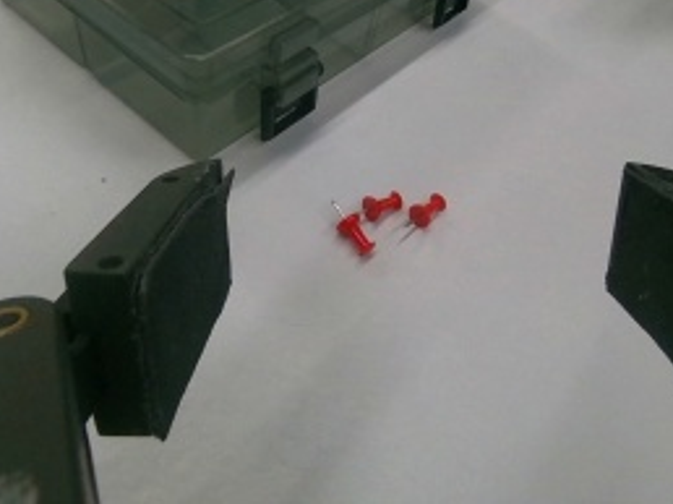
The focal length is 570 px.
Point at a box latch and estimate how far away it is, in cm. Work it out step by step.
Position in the image: (296, 69)
Edge pixels: (280, 133), (305, 21)
Size in the image = sqrt((305 - 280)^2 + (133 - 21)^2) = 115 px
Physical size ≈ 4.2 cm
Distance from the camera = focal length * physical size / size in the image = 570 * 4.2 / 115 = 20.8 cm
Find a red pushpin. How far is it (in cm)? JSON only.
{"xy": [376, 207], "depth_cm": 19.9}
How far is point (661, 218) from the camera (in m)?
0.09
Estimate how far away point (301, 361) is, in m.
0.16
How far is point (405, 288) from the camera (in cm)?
18.7
